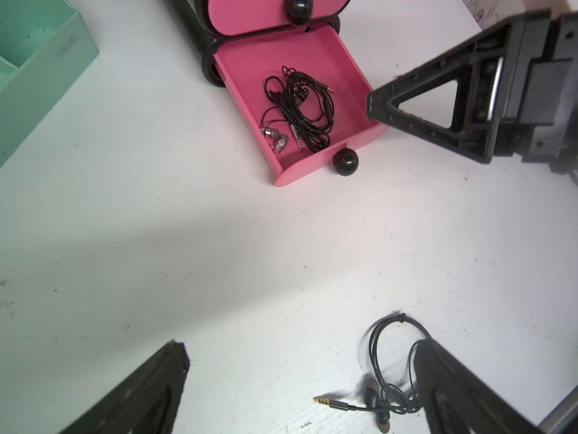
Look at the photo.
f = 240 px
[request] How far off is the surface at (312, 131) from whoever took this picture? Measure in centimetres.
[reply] 28.9 cm
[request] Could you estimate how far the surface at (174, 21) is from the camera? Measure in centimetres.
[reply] 32.5 cm
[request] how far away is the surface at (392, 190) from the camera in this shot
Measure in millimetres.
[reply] 316 mm
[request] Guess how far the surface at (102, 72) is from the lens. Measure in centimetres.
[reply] 28.0 cm
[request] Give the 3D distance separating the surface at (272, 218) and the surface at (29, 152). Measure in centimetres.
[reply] 23.0 cm
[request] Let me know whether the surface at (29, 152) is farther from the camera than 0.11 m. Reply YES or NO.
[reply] YES
